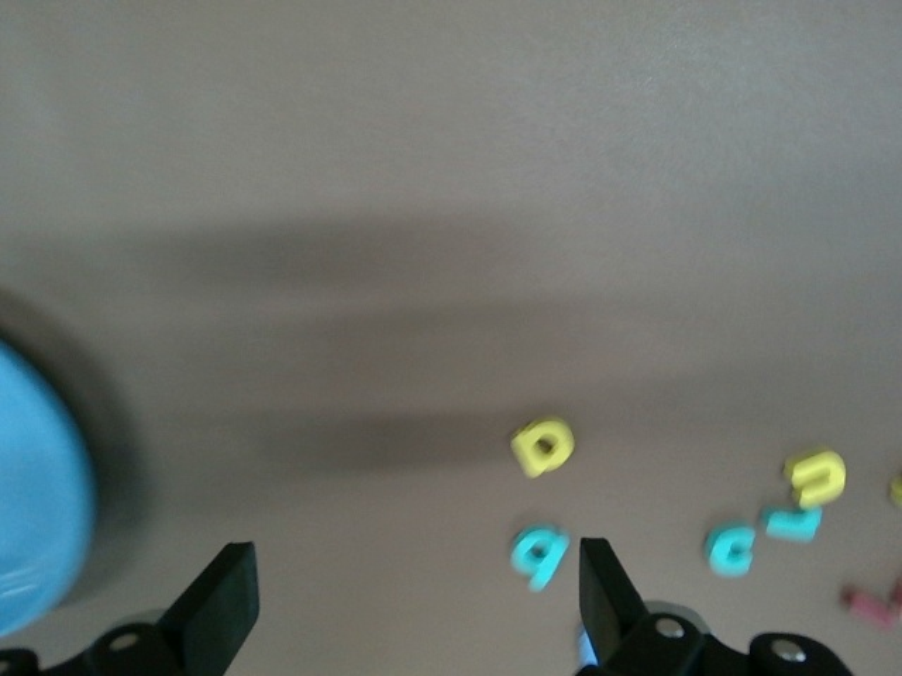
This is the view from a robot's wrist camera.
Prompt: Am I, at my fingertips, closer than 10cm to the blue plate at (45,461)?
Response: No

